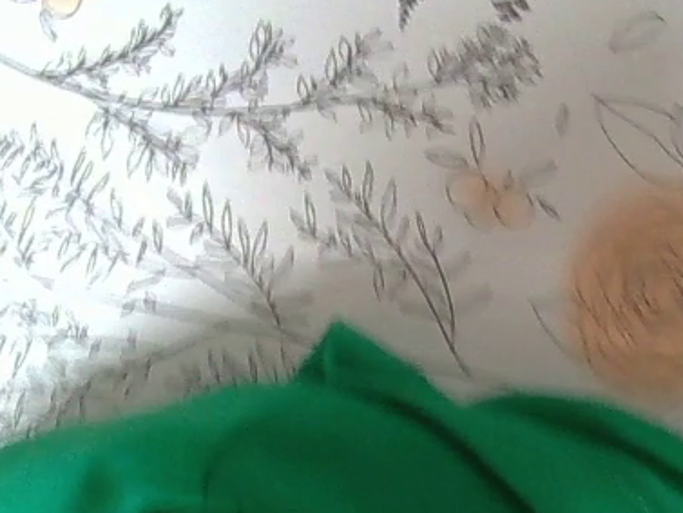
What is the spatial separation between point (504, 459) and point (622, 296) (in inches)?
1.90

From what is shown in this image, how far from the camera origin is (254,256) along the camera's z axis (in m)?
0.16

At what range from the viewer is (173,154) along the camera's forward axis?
0.547 ft

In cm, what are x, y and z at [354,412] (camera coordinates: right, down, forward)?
(0.2, 2.8, 12.7)

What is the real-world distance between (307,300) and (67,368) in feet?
0.19

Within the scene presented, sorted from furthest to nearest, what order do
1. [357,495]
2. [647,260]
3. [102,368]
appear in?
1. [102,368]
2. [647,260]
3. [357,495]

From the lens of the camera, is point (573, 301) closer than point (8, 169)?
Yes

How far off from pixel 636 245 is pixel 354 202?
0.06 metres

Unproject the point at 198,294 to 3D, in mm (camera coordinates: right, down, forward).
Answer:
(-31, 9, 162)

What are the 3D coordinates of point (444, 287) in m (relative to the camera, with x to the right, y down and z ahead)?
(0.022, 0.007, 0.152)

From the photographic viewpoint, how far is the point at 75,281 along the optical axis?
0.17 metres

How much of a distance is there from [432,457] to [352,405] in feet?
0.06

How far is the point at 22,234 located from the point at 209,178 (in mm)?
45

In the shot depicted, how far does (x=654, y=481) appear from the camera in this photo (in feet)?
0.39

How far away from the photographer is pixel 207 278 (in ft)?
0.53

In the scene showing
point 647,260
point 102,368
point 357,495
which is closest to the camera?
point 357,495

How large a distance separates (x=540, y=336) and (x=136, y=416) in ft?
0.30

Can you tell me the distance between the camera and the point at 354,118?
0.16 meters

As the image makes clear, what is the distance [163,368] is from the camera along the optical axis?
6.39 inches

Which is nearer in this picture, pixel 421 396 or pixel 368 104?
pixel 421 396

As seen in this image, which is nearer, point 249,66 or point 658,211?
point 658,211

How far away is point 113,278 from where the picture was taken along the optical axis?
6.55 inches

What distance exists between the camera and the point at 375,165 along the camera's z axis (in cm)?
15.8
